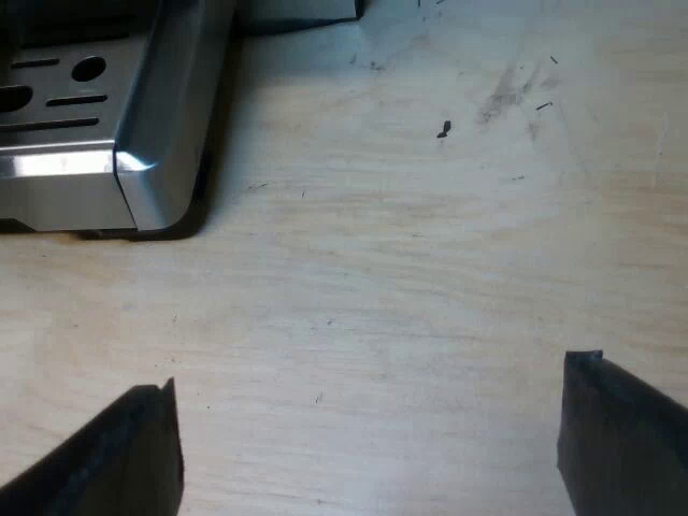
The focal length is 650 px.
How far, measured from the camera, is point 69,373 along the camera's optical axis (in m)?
0.318

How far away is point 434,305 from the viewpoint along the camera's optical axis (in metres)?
0.308

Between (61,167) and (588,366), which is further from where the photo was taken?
(61,167)

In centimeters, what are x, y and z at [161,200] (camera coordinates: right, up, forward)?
(-9.5, 3.4, 32.8)

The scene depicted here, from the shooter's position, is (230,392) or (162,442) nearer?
(162,442)

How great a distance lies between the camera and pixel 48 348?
32.8 cm

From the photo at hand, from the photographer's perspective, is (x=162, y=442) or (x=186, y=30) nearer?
(x=162, y=442)

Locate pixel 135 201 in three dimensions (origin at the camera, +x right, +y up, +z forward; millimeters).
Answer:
(-107, 34, 325)

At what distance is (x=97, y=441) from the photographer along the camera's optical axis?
0.271ft

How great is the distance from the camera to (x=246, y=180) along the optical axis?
14.49 inches

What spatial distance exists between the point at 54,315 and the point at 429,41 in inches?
10.51

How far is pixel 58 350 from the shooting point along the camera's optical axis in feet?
1.069

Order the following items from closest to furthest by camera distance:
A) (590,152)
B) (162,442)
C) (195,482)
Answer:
1. (162,442)
2. (195,482)
3. (590,152)

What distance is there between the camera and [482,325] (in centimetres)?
30.0

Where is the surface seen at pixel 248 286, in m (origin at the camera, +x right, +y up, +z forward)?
(-0.053, -0.009, 0.330)

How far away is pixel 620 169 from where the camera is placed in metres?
0.335

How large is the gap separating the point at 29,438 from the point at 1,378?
0.038 m

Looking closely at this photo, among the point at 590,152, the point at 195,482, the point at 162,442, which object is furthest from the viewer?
the point at 590,152

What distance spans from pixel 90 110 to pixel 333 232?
0.136m

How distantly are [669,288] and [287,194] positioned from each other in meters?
0.194

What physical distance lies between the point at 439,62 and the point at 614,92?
101mm

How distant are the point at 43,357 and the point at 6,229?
3.64 inches

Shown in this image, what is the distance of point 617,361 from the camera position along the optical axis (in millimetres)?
282
